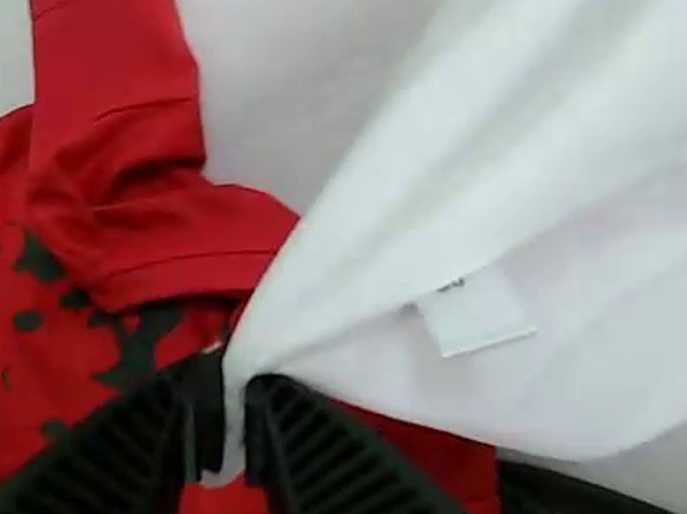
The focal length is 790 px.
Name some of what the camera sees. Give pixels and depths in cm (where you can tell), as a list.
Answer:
- white shirt (587, 154)
- crumpled red shirt (60, 279): 30.3 cm

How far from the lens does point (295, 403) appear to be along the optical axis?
0.115 m

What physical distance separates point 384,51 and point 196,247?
0.102m

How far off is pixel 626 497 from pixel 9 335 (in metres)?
0.229

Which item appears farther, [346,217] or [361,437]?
[346,217]

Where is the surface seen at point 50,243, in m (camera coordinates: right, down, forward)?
(-0.114, -0.005, 0.300)

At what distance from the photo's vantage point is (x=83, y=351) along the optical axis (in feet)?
0.972

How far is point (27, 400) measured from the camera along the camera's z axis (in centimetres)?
29.4

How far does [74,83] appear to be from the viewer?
1.052ft

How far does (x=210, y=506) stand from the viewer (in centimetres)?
34.0

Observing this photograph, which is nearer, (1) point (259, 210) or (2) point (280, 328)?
(2) point (280, 328)

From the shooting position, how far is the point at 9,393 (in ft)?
0.967

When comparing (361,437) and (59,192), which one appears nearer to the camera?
(361,437)

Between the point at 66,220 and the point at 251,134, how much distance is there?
0.267 ft

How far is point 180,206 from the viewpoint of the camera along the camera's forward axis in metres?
0.313

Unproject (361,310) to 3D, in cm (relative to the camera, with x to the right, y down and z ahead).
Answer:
(0.4, 1.1, 16.3)

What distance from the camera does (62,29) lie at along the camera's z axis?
12.77 inches

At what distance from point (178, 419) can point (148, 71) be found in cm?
23.4
